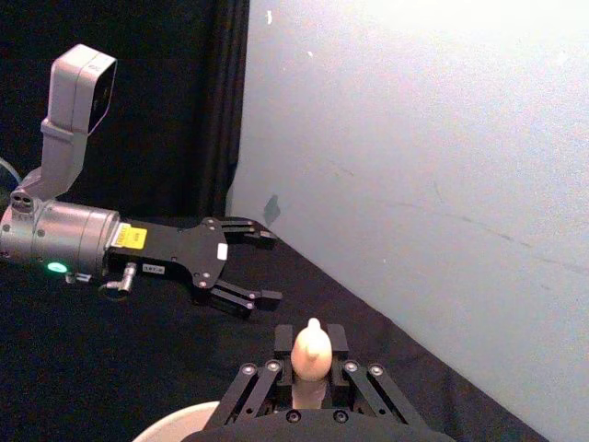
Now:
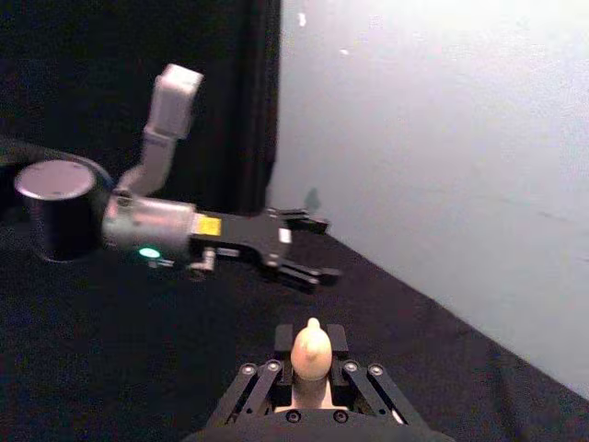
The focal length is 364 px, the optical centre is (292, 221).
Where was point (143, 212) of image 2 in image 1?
[47, 219]
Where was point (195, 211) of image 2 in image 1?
[116, 219]
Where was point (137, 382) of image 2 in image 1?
[32, 424]
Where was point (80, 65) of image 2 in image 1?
[19, 47]
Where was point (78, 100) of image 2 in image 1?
[17, 86]
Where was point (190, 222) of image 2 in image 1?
[107, 232]
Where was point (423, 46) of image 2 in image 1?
[389, 53]
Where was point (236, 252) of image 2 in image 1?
[163, 270]
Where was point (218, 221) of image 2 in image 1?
[144, 232]
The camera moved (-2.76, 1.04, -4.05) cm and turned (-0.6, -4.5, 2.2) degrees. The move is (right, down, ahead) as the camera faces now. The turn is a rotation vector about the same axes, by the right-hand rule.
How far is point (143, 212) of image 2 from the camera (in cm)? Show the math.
Match in image 1: (47, 219)
Lens distortion: small
Corrected for the turn = (47, 219) rotated by (0.6, 4.5, -2.2) degrees = (87, 224)
Shift in x = 87 - 143 = -56 px
Pixels from centre = 87 - 292 = -205 px
Depth = (focal length · move right - pixels from centre · move ahead) / shift = (364 · (-2.76) - (-205) · (-4.05)) / (-56) = (-1004.64 - 830.25) / (-56) = -1834.89 / (-56) = 32.8 cm
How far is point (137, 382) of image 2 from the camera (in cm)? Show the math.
Match in image 1: (32, 424)
Lens distortion: small
Corrected for the turn = (32, 424) rotated by (0.6, 4.5, -2.2) degrees = (82, 418)
Shift in x = 82 - 137 = -55 px
Pixels from centre = 82 - 292 = -210 px
Depth = (focal length · move right - pixels from centre · move ahead) / shift = (364 · (-2.76) - (-210) · (-4.05)) / (-55) = (-1004.64 - 850.5) / (-55) = -1855.14 / (-55) = 33.7 cm
